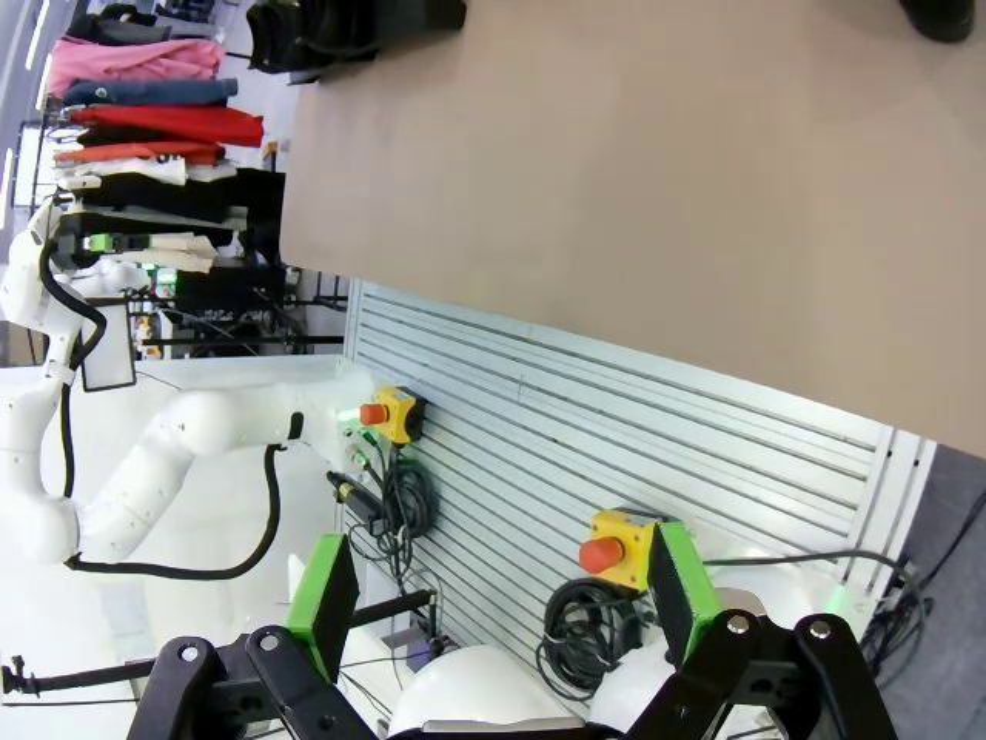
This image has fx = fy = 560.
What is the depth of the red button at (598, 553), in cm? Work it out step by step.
True span: about 4.8 cm
Opposite edges: (580, 563), (619, 544)
Span in the image = sqrt((619 - 580)^2 + (563 - 544)^2) = 43 px
Distance from the camera = focal length * true span / span in the image = 560 * 4.8 / 43 = 62.5 cm
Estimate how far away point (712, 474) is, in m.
0.58
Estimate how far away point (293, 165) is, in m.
1.02
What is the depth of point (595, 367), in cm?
69.5
